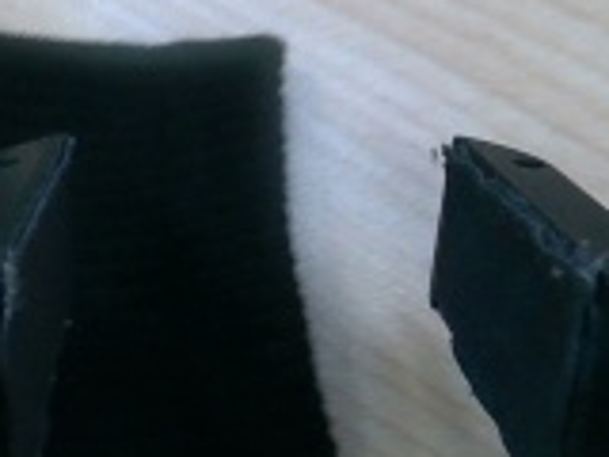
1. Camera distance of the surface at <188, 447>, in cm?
11.5 cm
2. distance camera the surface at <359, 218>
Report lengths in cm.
13.1 cm
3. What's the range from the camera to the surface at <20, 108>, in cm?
11.1 cm
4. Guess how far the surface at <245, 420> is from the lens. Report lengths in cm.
11.7 cm
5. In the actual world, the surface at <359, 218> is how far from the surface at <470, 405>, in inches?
1.2 in
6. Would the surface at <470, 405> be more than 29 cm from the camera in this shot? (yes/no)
no
